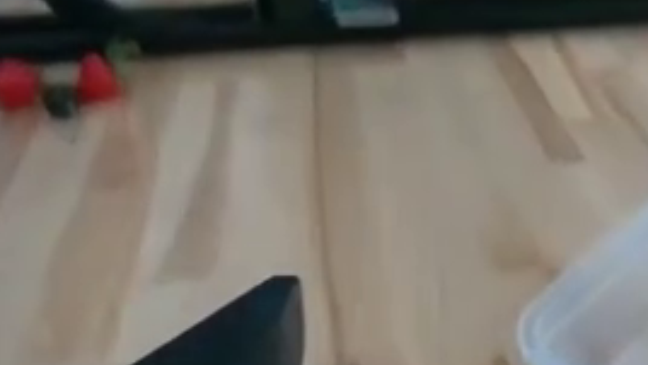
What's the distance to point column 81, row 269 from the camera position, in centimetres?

42.6

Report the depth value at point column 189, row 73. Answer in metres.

0.622

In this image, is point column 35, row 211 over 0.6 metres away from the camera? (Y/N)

N

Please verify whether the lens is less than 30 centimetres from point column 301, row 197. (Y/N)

N

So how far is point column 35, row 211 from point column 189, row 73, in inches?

7.5

